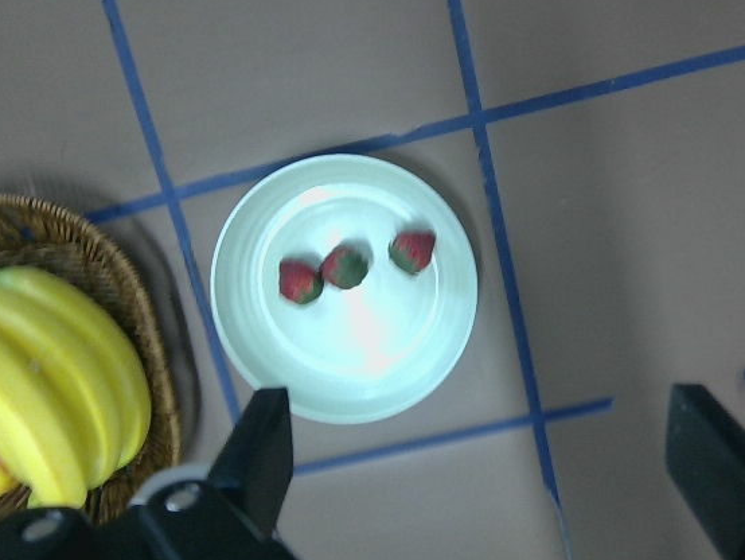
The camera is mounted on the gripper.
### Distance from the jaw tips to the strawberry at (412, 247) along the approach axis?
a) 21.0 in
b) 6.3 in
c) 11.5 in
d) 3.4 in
c)

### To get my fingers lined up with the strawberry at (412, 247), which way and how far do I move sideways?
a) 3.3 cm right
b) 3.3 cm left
b)

